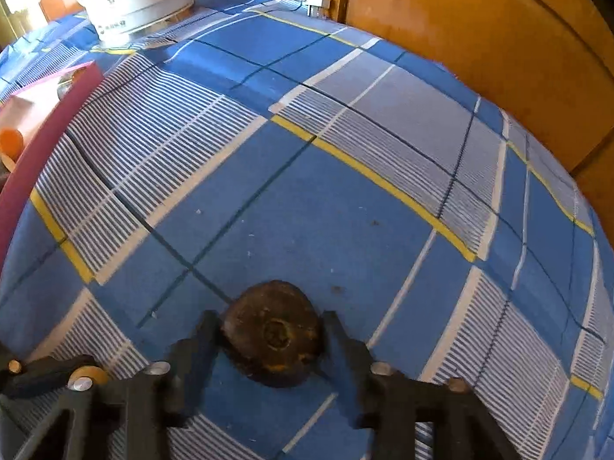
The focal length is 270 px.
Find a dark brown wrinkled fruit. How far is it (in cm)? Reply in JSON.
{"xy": [271, 327], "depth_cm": 10.0}
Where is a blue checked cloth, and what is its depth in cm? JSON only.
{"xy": [254, 142], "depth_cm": 16.1}
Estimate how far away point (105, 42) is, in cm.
23.7
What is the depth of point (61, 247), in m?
0.13
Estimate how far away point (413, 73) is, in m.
0.20
